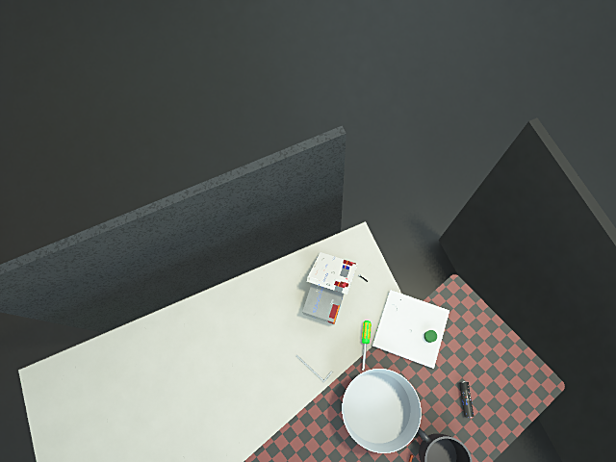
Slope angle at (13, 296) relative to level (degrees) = 90°
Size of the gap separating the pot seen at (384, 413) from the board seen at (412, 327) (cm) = 4.3 cm
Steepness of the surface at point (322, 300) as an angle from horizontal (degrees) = 0°
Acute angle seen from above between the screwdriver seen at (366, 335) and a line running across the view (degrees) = 82°
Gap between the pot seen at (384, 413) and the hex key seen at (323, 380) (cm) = 4.3 cm
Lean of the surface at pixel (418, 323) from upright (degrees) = 90°
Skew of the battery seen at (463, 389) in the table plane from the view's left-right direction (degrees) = 87°
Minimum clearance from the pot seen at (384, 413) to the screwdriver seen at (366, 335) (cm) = 0.6 cm
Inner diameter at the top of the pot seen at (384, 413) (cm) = 14.2 cm
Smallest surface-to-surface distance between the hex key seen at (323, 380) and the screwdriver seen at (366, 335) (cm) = 5.9 cm
